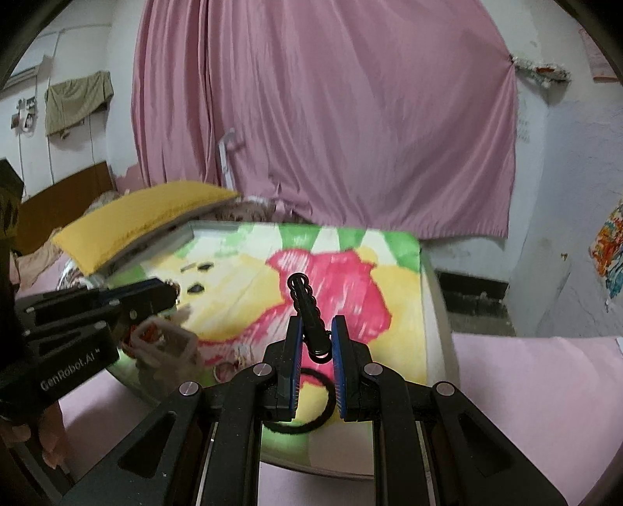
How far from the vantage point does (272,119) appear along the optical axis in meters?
1.060

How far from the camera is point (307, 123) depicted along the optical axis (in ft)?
3.402

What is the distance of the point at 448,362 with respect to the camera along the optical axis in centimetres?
13.3

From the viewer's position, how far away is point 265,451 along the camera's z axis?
11.0 centimetres

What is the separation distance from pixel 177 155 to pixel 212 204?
993mm

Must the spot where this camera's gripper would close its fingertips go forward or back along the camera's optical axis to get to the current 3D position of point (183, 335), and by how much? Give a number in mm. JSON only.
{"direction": "forward", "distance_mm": 26}

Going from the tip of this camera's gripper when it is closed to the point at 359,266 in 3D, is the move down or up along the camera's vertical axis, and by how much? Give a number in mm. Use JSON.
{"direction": "up", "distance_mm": 33}

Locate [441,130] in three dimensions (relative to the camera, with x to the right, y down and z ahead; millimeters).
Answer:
(570, -589, 834)

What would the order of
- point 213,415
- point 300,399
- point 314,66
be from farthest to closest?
point 314,66
point 300,399
point 213,415

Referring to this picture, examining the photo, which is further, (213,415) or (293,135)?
(293,135)

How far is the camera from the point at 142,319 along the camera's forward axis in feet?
0.367

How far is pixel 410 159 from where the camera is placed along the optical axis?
0.959 metres

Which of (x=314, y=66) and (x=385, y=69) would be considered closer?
(x=385, y=69)

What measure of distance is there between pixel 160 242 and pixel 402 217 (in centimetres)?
109.8

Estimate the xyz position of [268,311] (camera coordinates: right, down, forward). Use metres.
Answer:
(-0.042, 0.047, 0.222)

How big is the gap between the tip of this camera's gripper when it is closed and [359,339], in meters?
0.077

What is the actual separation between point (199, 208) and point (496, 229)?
1345 millimetres

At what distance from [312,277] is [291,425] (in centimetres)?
16.5

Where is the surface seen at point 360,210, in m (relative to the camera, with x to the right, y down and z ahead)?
(0.242, -0.268, 1.202)

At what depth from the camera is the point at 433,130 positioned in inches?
33.40

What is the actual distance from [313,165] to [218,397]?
122.0 cm

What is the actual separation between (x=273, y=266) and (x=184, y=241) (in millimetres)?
167

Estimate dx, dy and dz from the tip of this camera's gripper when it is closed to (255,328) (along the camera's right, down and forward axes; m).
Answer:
(-0.052, 0.022, 0.073)

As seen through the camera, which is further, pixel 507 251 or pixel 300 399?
pixel 507 251

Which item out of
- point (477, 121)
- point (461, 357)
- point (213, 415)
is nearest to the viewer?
point (213, 415)

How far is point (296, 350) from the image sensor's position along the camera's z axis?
0.091 metres

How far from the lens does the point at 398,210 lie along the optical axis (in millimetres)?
1129
